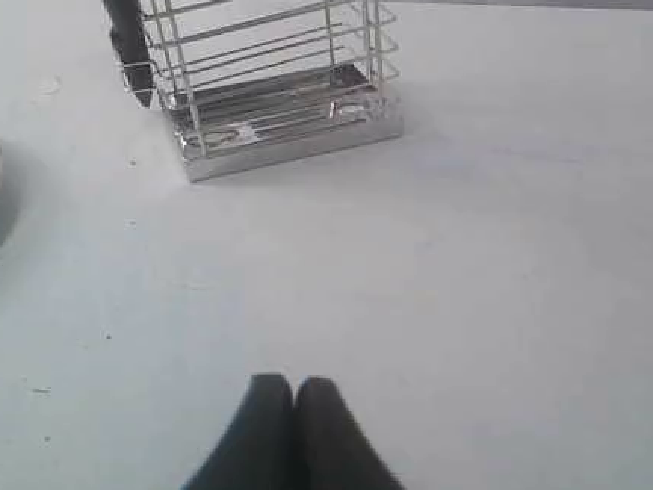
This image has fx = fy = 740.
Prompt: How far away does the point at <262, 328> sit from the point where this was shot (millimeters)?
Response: The depth is 344 mm.

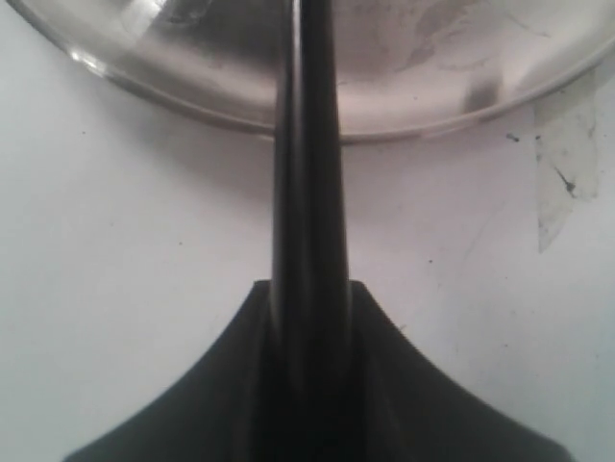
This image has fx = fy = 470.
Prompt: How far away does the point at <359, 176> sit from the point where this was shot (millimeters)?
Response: The depth is 151 mm.

